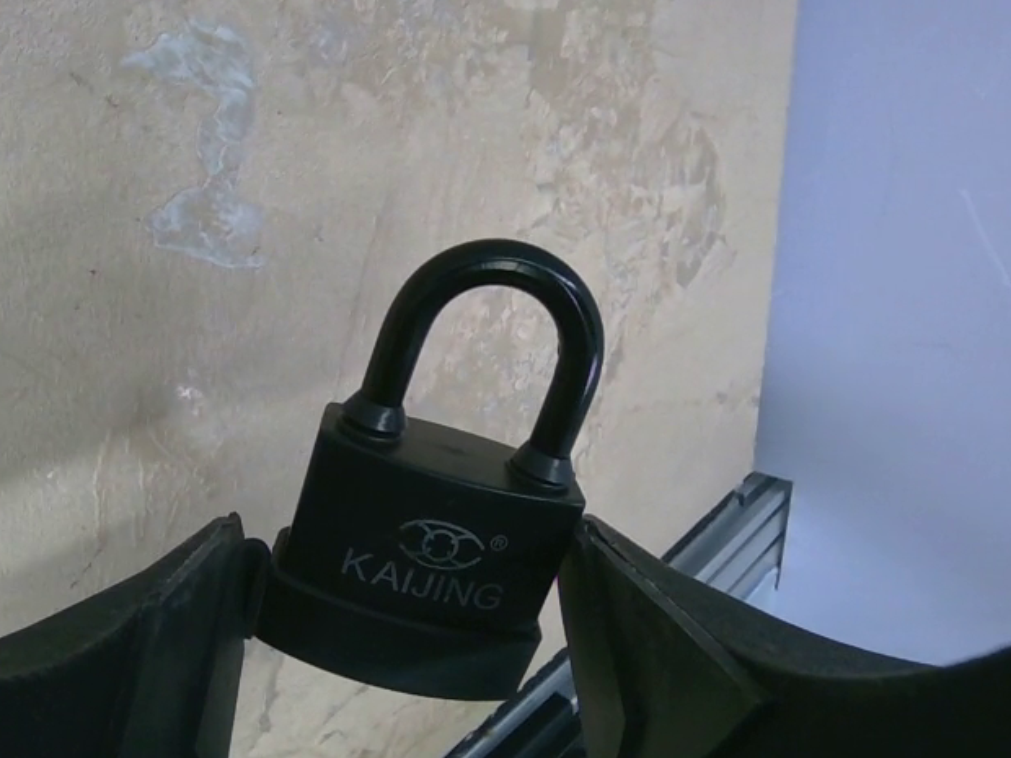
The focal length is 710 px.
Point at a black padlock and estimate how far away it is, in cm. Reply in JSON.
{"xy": [418, 553], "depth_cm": 13.1}
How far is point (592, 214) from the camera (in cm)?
29.1
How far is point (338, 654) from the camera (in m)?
0.132
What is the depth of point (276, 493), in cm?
21.4
